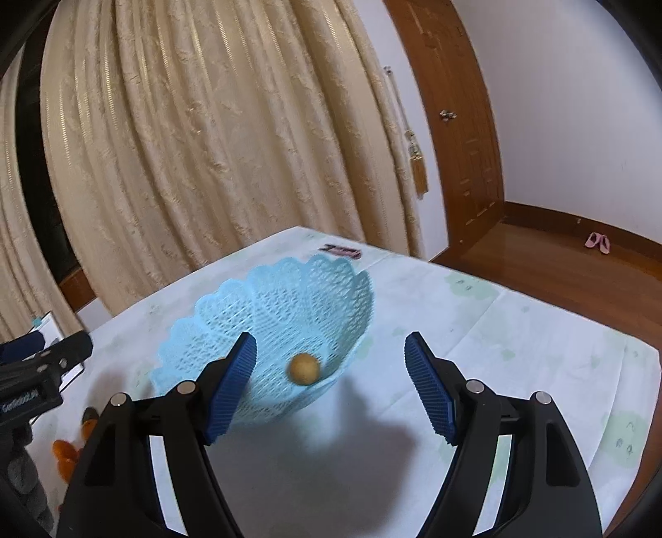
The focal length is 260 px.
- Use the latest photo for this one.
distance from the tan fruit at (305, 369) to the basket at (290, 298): 11.9cm
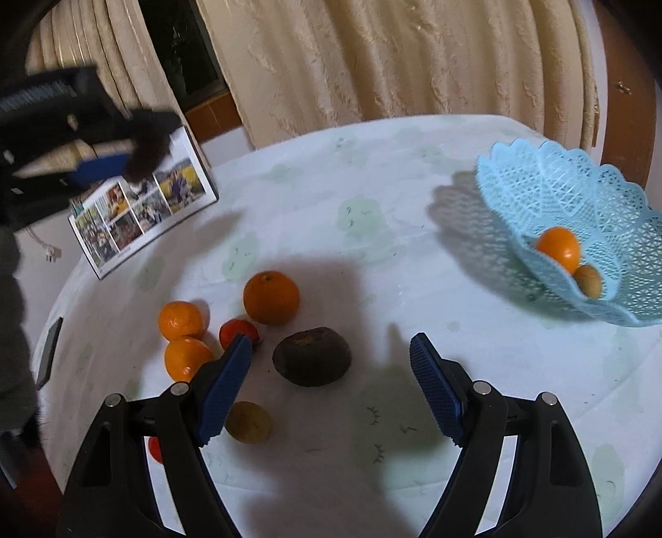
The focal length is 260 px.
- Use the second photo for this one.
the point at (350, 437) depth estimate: 11.3cm
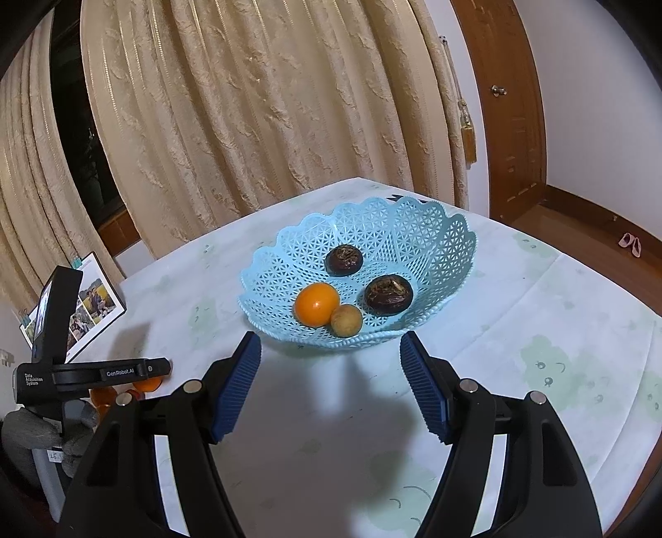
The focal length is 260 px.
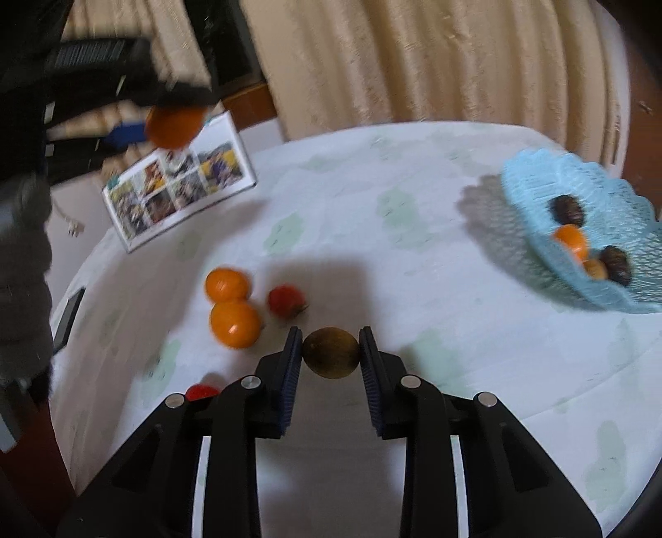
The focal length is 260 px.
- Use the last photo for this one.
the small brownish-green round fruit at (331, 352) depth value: 10.8cm
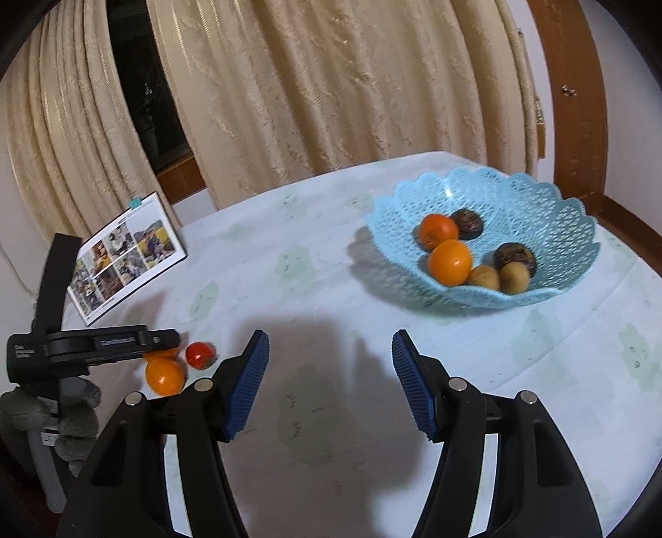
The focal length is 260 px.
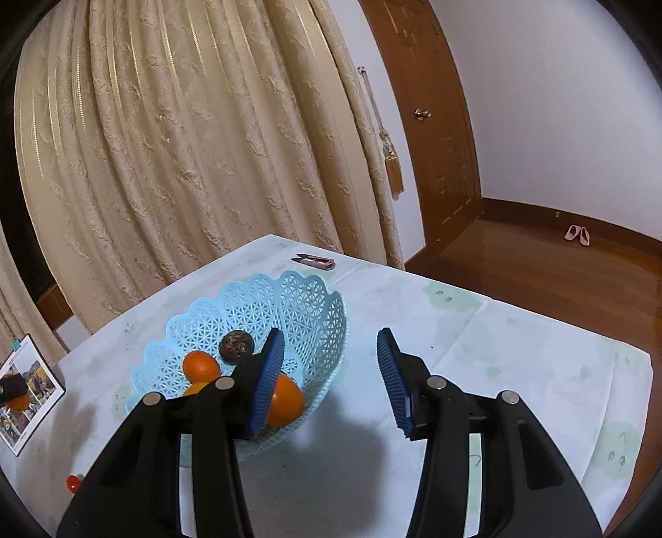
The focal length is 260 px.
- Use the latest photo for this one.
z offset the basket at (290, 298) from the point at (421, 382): 18.4cm
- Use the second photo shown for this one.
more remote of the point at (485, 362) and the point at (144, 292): The point at (144, 292)
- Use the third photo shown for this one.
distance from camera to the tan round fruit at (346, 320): 19.5cm
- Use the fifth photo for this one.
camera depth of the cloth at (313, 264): 28.3cm
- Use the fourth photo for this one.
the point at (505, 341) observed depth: 12.9cm
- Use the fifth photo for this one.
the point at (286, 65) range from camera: 50.2cm
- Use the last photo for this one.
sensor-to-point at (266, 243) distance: 53.6cm
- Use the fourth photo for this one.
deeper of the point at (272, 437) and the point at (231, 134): The point at (231, 134)
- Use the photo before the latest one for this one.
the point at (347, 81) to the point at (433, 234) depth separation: 34.5cm
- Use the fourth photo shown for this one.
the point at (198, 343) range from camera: 19.1cm
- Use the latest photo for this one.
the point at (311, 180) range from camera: 80.4cm
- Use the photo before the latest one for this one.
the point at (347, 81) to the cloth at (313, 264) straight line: 59.5cm
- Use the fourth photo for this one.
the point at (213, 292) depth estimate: 19.0cm
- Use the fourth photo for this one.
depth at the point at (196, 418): 6.3cm
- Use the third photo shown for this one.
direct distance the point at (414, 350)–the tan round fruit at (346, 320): 10.1cm
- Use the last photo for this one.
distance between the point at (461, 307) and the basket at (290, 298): 17.2cm
